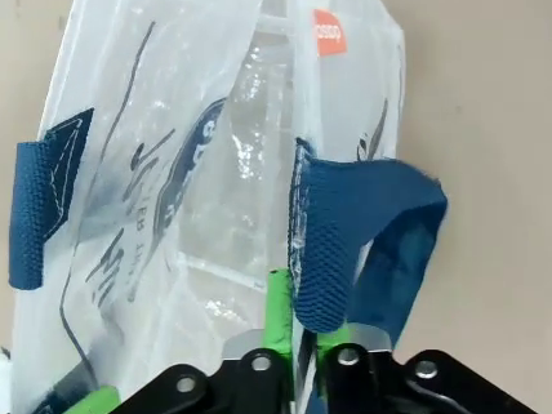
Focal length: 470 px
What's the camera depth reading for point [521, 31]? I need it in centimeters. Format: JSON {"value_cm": 33}
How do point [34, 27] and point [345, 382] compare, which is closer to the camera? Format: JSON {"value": "point [345, 382]"}
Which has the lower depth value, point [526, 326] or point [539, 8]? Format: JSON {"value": "point [539, 8]"}
